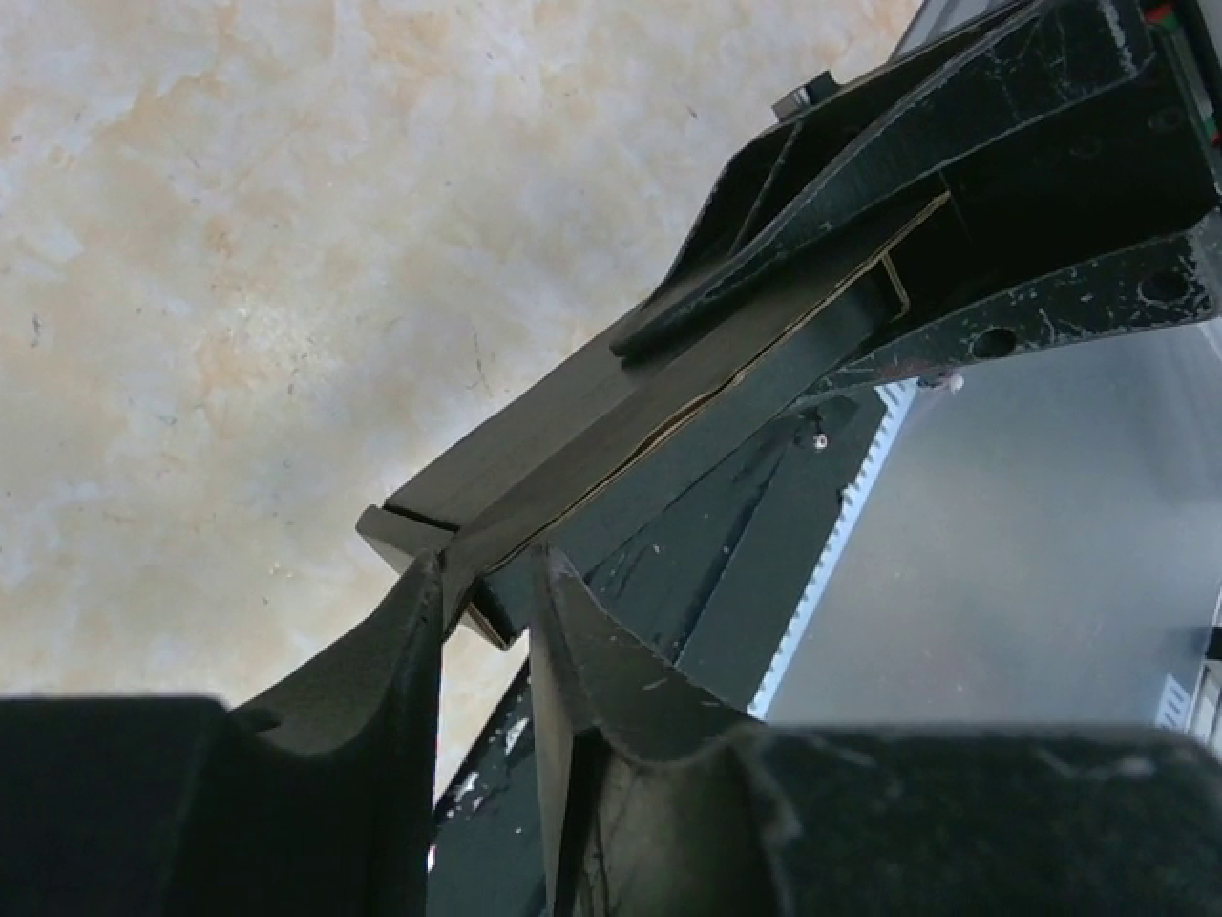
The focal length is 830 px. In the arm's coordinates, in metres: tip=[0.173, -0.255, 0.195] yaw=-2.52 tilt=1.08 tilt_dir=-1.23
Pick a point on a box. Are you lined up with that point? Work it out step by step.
Box: pixel (623, 413)
Spot straight below the gripper: (268, 573)
Gap right in the picture ≈ 0.039 m
Gap up in the picture ≈ 0.034 m
Picture right, in the arm's axes = (cos(yaw), sin(yaw)) = (cos(-2.52), sin(-2.52)) = (-0.813, -0.582)
Picture up, in the arm's axes = (-sin(yaw), cos(yaw)) = (0.582, -0.813)
Move = gap right × picture right + gap up × picture up = 0.039 × (-0.813, -0.582) + 0.034 × (0.582, -0.813) = (-0.012, -0.050) m
New position = tip + move = (0.173, -0.255) + (-0.012, -0.050) = (0.161, -0.305) m
Length of the move = √((-0.012)² + (-0.050)²) = 0.051 m
Lined up (within 0.02 m)? 0.051 ≥ 0.02, so no
